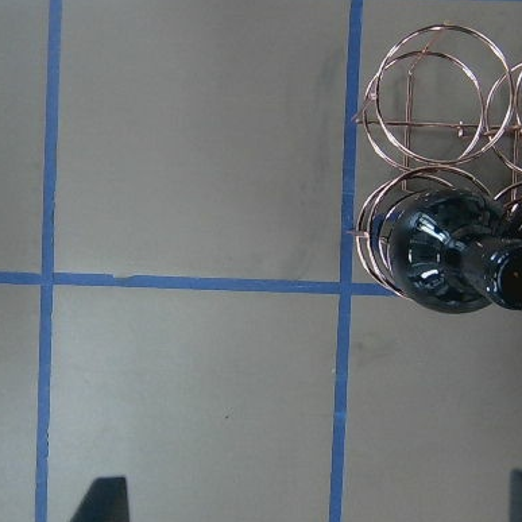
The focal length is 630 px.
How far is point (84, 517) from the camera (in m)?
0.125
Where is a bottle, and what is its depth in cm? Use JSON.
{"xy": [447, 259], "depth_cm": 33.3}
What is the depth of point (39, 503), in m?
0.523
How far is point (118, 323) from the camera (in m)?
0.516
